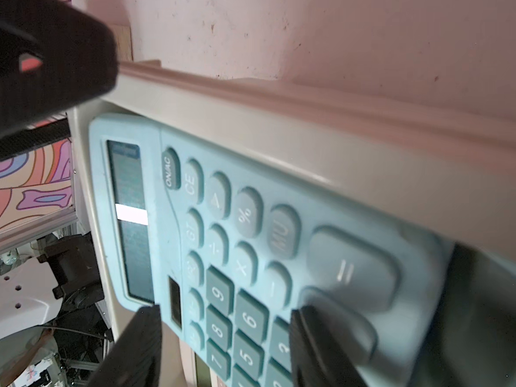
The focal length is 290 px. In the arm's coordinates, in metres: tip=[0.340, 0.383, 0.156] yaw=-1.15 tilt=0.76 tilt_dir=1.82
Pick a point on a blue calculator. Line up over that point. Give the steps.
Blue calculator: pixel (234, 222)
Spot straight below the gripper: (263, 296)
Offset right in the picture ≈ -0.012 m
Offset up in the picture ≈ 0.024 m
Picture right, in the arm's axes = (cos(yaw), sin(yaw)) = (cos(-1.15), sin(-1.15)) = (0.408, -0.913)
Picture up, in the arm's axes = (-sin(yaw), cos(yaw)) = (0.913, 0.408)
Move = offset right × picture right + offset up × picture up = -0.012 × (0.408, -0.913) + 0.024 × (0.913, 0.408) = (0.017, 0.021) m
New position = tip + move = (0.340, 0.383) + (0.017, 0.021) = (0.357, 0.404) m
Distance to move = √(0.017² + 0.021²) = 0.027 m
Lined up already (within 0.02 m)? 0.027 ≥ 0.02, so no
